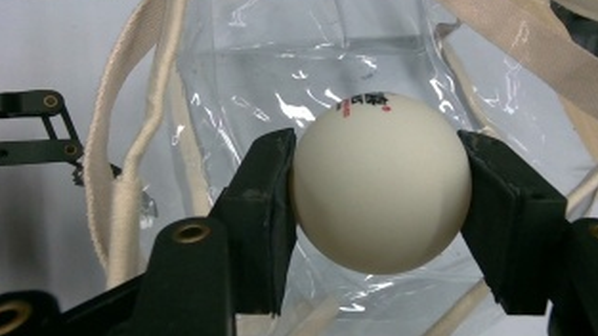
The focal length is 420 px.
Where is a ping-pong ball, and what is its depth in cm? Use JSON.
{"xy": [379, 172], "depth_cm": 8.1}
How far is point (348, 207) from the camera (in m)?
0.08
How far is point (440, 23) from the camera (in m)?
0.34
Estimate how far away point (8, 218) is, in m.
0.24
